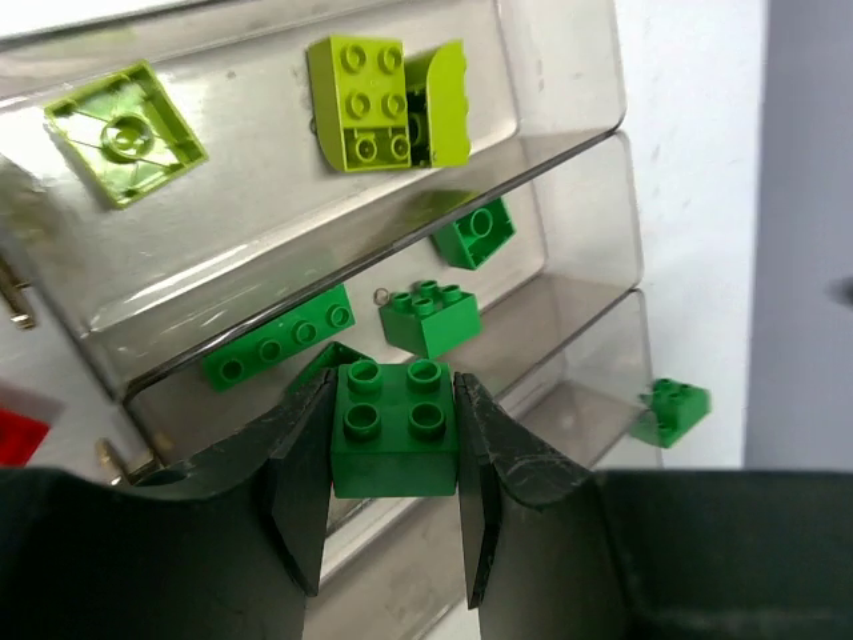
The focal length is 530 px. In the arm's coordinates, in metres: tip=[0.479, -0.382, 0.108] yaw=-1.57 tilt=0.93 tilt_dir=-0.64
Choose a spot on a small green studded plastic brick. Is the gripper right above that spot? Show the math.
Small green studded plastic brick: pixel (395, 436)
Where the gripper would land: (397, 384)
Gap right in the picture ≈ -0.014 m
Gap up in the picture ≈ -0.006 m
Picture right, in the arm's axes = (cos(yaw), sin(yaw)) = (cos(-1.57), sin(-1.57)) = (0.001, -1.000)
Picture up, in the arm's axes = (-sin(yaw), cos(yaw)) = (1.000, 0.001)
Move = gap right · picture right + gap up · picture up = -0.014 · (0.001, -1.000) + (-0.006) · (1.000, 0.001) = (-0.006, 0.014) m
Goal = tip + move = (0.479, -0.382) + (-0.006, 0.014) = (0.473, -0.368) m
Length of the move = √((-0.006)² + 0.014²) = 0.015 m
Lined up (within 0.02 m)? 0.015 < 0.02, so yes
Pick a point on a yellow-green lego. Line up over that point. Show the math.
Yellow-green lego: pixel (356, 72)
Where the gripper would land: (397, 384)
Gap right in the picture ≈ 0.024 m (measured parallel to the ground, though from here the point appears left of the landing spot)
Gap up in the picture ≈ 0.099 m
Picture right, in the arm's axes = (cos(yaw), sin(yaw)) = (cos(-1.57), sin(-1.57)) = (0.001, -1.000)
Picture up, in the arm's axes = (-sin(yaw), cos(yaw)) = (1.000, 0.001)
Move = gap right · picture right + gap up · picture up = 0.024 · (0.001, -1.000) + 0.099 · (1.000, 0.001) = (0.099, -0.024) m
Goal = tip + move = (0.479, -0.382) + (0.099, -0.024) = (0.578, -0.406) m
Length of the move = √(0.099² + (-0.024)²) = 0.102 m
Lined up before the move (within 0.02 m)? 0.102 ≥ 0.02, so no
